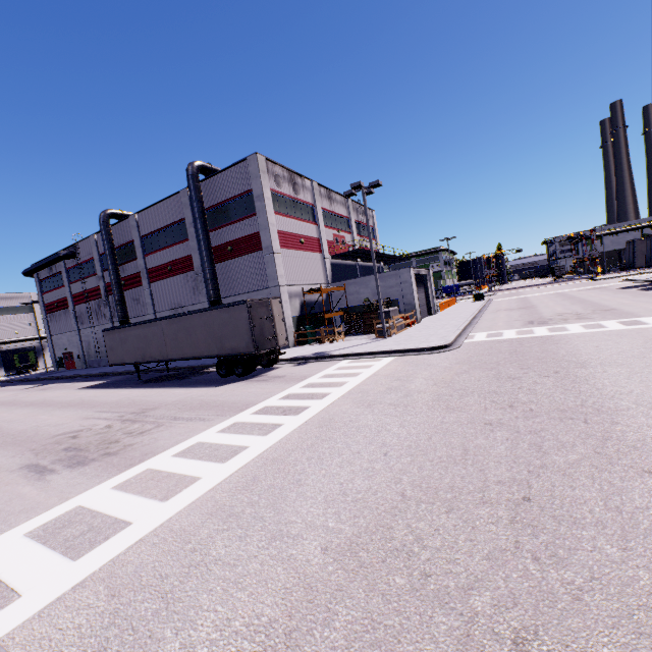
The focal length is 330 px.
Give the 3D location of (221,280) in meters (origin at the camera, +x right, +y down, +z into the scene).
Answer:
(-9.01, -3.91, 28.12)

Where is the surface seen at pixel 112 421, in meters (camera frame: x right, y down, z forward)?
(-8.16, 3.64, 12.47)

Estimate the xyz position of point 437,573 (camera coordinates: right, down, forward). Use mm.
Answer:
(1190, 2636, 3479)

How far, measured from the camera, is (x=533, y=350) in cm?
1263

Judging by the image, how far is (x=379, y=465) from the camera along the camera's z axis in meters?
5.92

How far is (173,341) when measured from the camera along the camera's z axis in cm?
2009

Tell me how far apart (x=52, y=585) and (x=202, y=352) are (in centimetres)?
1513

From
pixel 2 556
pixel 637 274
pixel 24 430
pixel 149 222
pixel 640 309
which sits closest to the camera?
pixel 2 556

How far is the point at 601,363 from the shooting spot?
9727 mm

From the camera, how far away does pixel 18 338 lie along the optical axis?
60875 millimetres

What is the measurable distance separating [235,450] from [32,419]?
46.6ft

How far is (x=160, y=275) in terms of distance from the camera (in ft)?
105

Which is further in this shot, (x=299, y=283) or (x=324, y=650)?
(x=299, y=283)

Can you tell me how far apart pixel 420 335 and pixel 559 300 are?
20.0m

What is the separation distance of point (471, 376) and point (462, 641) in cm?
864

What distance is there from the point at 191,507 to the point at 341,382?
7.71m

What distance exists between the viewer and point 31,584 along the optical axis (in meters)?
4.32

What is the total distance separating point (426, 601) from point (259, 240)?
82.3ft

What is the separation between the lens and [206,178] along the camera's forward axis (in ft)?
89.4

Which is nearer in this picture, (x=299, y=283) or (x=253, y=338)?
(x=253, y=338)

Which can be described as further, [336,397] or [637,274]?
[637,274]

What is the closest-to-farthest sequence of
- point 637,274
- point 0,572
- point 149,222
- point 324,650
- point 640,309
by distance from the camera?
1. point 324,650
2. point 0,572
3. point 640,309
4. point 149,222
5. point 637,274

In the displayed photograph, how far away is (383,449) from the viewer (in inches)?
256
